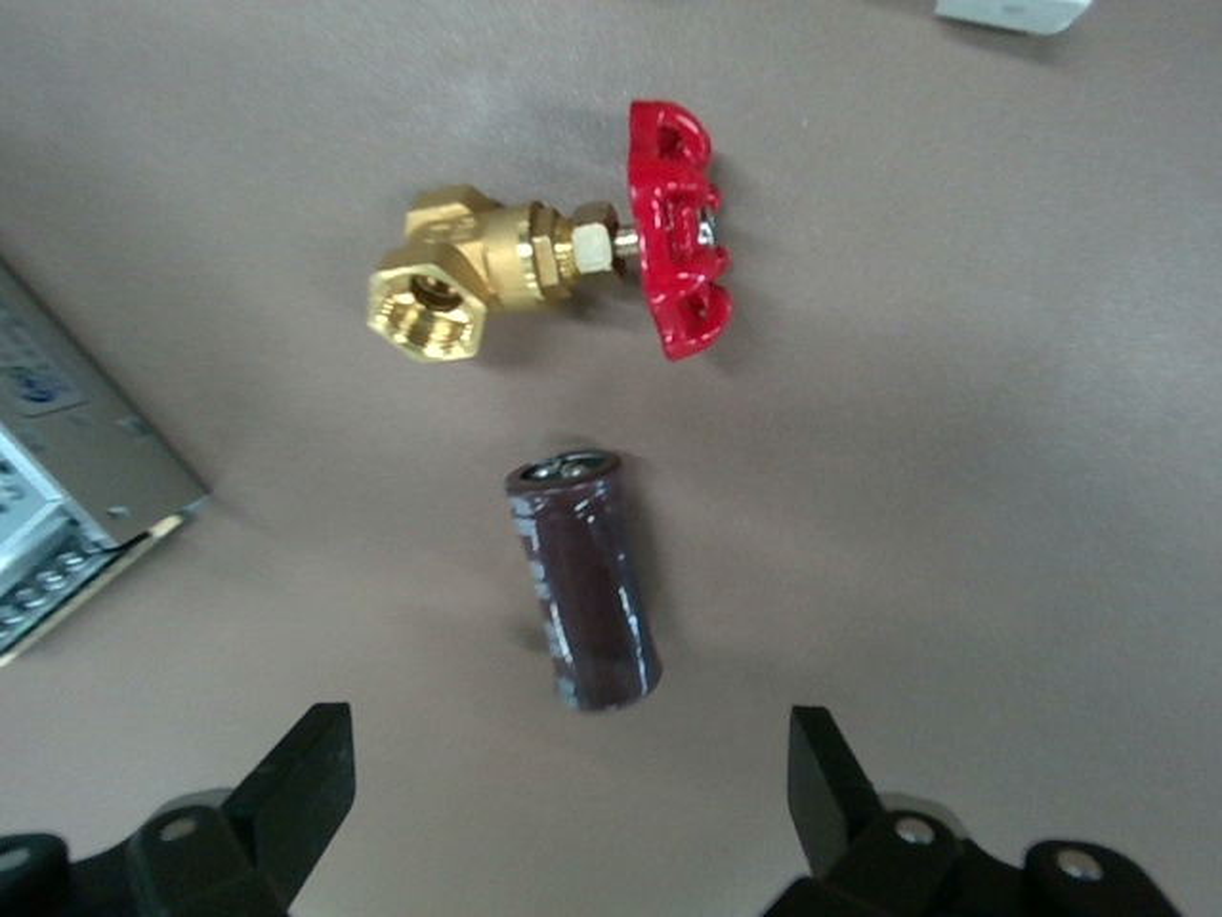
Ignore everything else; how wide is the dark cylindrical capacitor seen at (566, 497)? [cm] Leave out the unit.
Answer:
2.5
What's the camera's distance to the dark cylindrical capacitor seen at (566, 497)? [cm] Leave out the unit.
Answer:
17.5
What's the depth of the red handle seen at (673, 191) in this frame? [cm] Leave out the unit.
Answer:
13.3
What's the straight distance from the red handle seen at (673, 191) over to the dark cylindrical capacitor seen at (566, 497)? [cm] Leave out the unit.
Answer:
7.4
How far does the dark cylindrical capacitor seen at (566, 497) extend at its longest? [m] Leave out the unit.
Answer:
0.066
